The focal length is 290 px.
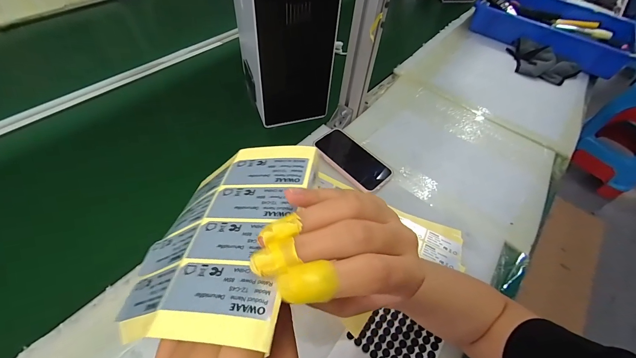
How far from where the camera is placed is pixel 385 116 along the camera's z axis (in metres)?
0.646

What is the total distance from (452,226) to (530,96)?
0.547 metres

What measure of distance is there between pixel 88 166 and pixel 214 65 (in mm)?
361

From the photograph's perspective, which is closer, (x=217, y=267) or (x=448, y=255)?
(x=217, y=267)

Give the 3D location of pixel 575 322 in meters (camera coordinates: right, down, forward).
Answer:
(1.116, 0.622, 1.264)

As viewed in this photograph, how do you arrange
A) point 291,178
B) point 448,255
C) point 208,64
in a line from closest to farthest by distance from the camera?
point 291,178, point 448,255, point 208,64

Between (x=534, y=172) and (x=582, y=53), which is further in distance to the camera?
(x=582, y=53)

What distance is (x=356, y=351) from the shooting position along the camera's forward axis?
1.182 ft

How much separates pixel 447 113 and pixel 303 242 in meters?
0.615

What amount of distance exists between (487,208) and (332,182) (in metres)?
0.276

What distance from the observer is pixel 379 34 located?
19.67 inches

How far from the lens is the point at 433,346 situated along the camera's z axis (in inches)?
14.50

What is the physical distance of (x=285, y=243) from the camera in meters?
0.133

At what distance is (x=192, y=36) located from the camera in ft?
3.642

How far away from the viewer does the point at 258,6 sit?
42.1cm

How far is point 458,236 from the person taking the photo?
0.467m

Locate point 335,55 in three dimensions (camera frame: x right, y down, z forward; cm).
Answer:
(3.2, -22.7, 53.7)

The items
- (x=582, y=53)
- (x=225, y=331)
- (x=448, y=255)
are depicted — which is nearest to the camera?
(x=225, y=331)

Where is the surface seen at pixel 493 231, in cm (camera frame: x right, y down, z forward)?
(29.3, 8.7, 48.6)

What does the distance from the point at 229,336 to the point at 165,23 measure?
1.225 m

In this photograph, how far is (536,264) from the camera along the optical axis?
1346mm

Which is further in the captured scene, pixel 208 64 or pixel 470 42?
pixel 470 42

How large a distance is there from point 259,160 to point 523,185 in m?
0.545
